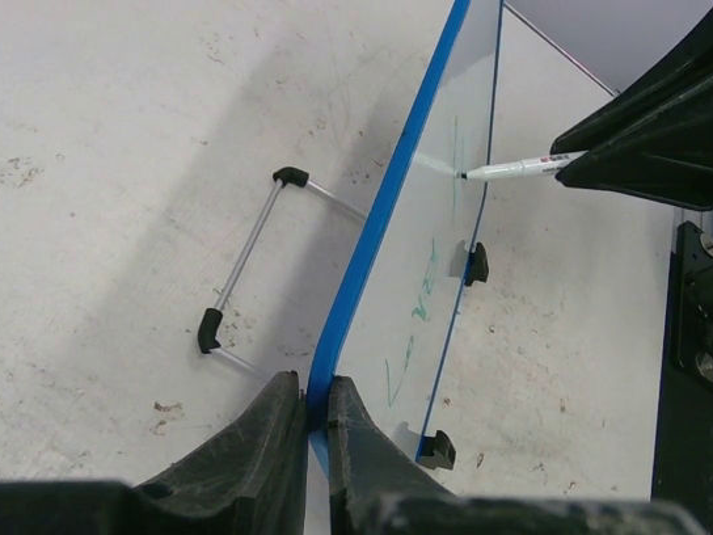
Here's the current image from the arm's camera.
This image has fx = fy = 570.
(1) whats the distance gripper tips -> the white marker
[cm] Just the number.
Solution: 20.9
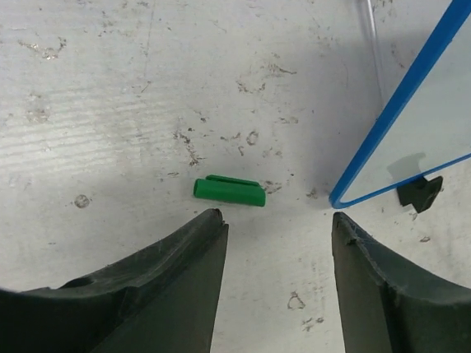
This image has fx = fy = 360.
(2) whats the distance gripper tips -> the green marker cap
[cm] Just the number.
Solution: 6.6
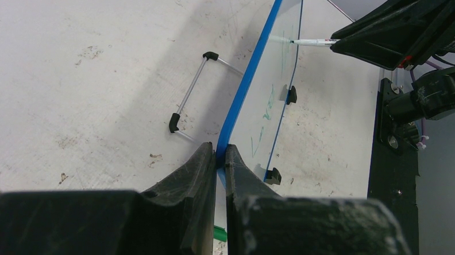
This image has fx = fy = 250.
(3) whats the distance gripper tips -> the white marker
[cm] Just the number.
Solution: 24.2
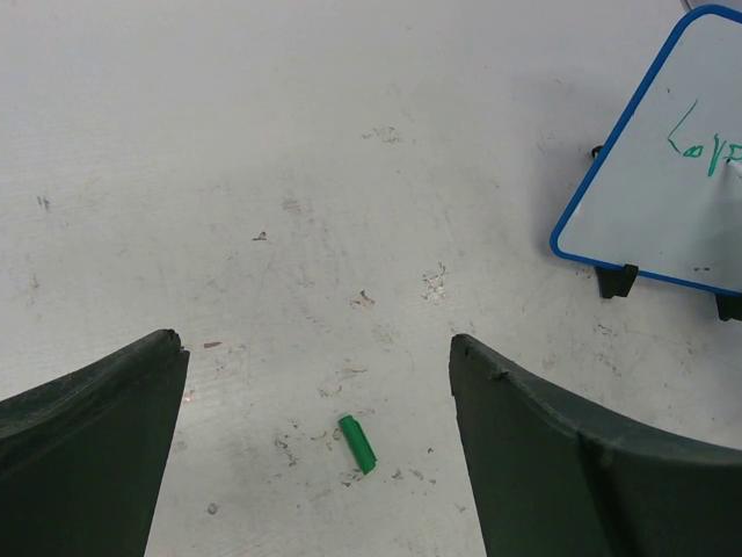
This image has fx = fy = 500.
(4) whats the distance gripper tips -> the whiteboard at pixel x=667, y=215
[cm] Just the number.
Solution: 42.0
